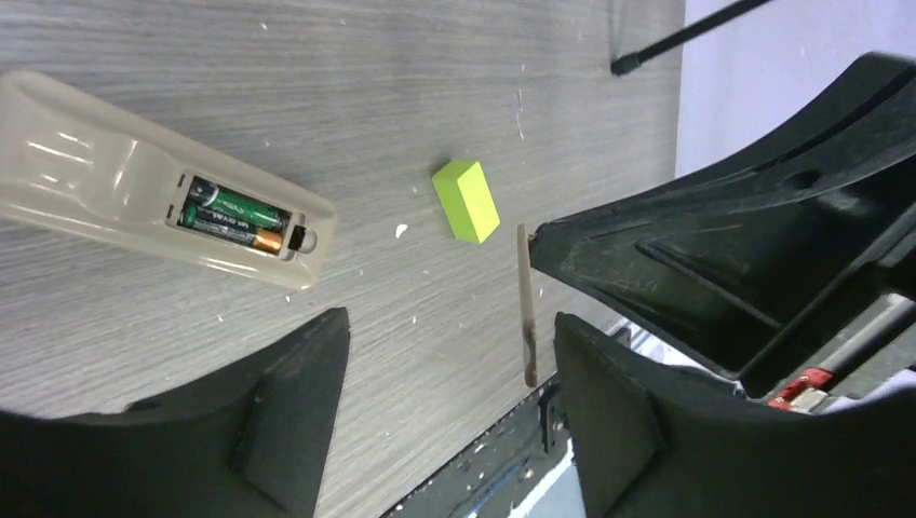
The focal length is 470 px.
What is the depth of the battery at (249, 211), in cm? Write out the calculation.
Real span ≈ 4.1 cm
Opposite edges: (190, 188), (284, 225)
Apparent span = √((284 − 190)² + (225 − 188)²) = 101 px
Depth = focal length × real span ÷ apparent span = 470 × 4.1 ÷ 101 = 19.1 cm
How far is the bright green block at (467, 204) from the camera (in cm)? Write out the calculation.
Real span ≈ 5.7 cm
Opposite edges: (452, 160), (481, 242)
Apparent span = √((481 − 452)² + (242 − 160)²) = 87 px
Depth = focal length × real span ÷ apparent span = 470 × 5.7 ÷ 87 = 30.8 cm
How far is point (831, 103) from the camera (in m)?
0.14
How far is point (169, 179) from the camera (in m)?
0.17
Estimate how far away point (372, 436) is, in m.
0.30
